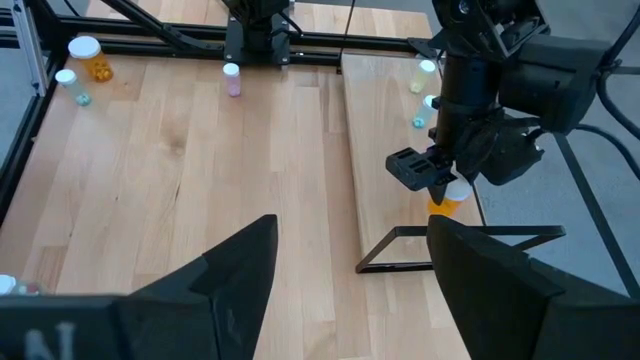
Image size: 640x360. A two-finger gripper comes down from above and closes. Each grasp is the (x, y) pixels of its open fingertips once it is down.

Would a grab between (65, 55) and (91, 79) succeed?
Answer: No

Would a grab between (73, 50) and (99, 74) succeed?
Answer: Yes

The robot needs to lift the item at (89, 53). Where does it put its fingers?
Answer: [[70, 59], [116, 55]]

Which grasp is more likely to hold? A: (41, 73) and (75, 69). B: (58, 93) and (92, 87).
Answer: B

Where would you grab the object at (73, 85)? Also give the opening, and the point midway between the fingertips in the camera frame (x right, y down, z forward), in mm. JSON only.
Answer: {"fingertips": [[60, 95], [89, 81]], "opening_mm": 48, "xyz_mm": [-409, -147, 535]}

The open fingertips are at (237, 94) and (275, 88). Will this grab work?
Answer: No

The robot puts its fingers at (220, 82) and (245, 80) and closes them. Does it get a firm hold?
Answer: Yes

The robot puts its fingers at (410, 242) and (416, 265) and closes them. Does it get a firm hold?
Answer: No

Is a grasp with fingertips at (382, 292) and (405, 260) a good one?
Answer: No

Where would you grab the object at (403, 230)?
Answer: [[389, 217], [400, 263]]

